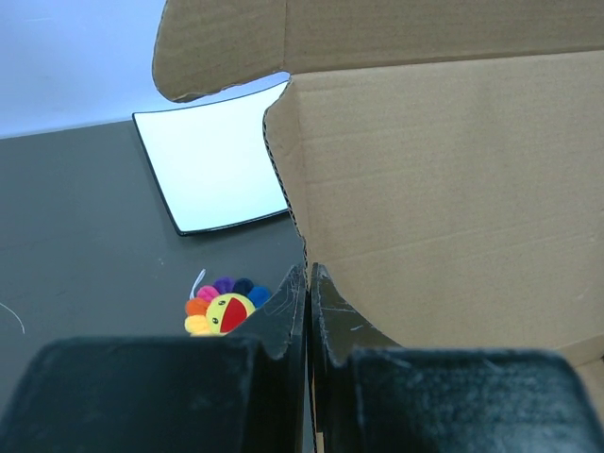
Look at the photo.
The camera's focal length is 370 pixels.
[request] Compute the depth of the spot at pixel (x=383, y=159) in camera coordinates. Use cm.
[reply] 17.2 cm
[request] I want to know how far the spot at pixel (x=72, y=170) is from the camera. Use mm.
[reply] 412 mm
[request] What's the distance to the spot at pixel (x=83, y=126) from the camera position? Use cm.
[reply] 46.5 cm
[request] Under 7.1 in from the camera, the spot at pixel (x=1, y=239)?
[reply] no
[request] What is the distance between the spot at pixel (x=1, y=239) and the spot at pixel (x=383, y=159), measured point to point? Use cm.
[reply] 37.1 cm
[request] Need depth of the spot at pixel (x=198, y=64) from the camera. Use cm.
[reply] 11.7 cm
